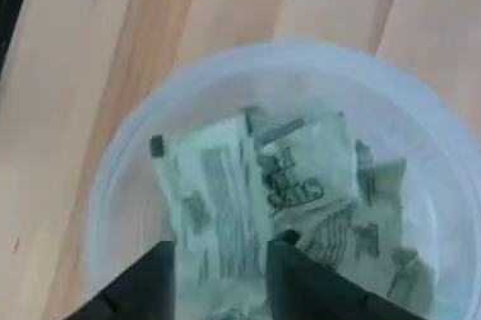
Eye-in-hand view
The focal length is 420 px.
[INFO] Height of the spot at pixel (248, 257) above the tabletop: 8.3 centimeters
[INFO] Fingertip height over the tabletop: 8.4 centimeters
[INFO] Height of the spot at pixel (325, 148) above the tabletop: 8.0 centimeters
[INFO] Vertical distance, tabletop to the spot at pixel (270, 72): 8.1 centimeters
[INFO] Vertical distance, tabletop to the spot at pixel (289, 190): 8.0 centimeters
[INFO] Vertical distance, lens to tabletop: 19.3 centimeters
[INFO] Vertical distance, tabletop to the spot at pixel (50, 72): 0.0 centimeters
